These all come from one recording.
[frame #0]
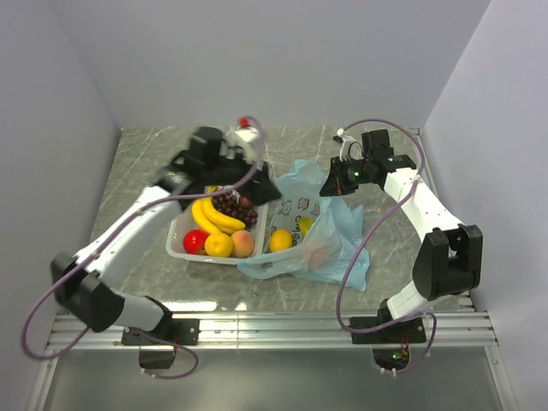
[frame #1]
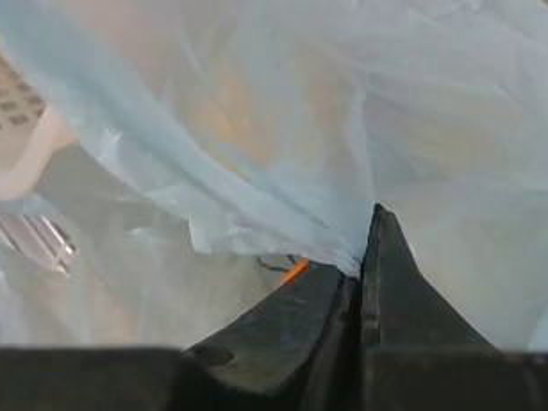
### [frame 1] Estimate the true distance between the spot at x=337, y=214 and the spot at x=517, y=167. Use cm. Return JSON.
{"answer_cm": 6.9}

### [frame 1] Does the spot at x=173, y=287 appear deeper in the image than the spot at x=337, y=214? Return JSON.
{"answer": true}

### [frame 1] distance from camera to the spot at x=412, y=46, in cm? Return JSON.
{"answer_cm": 17.7}

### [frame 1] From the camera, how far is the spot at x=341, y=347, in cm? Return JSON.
{"answer_cm": 8.1}

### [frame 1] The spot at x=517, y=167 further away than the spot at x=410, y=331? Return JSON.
{"answer": true}

